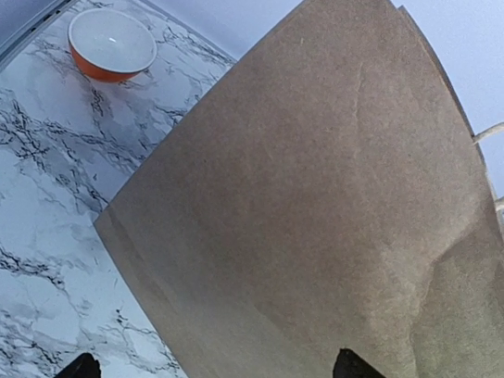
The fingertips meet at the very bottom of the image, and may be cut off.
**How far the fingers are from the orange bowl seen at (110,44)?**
0.412 m

